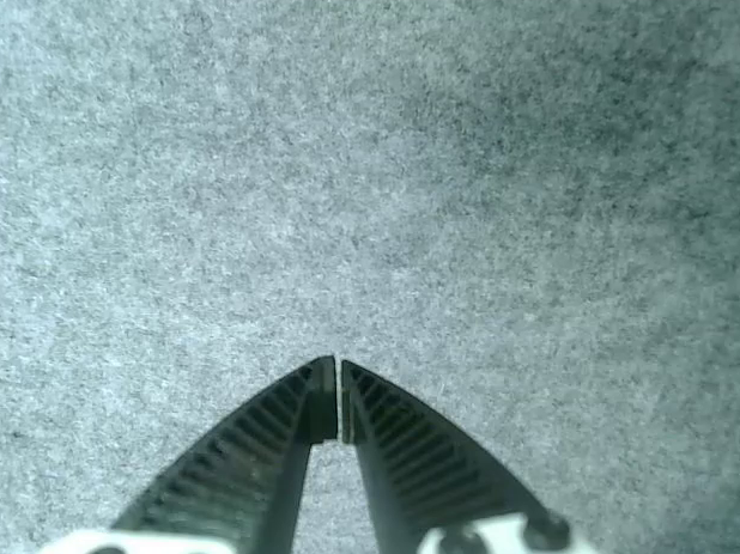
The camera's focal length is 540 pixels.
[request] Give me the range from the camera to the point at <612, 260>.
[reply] 8.1 in
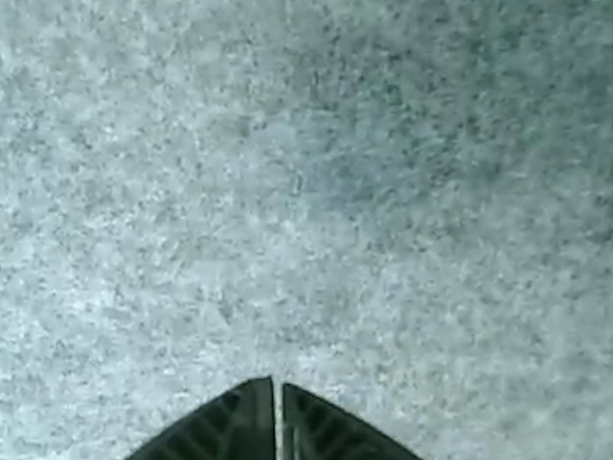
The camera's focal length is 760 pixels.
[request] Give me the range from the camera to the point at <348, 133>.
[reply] 6.1 in
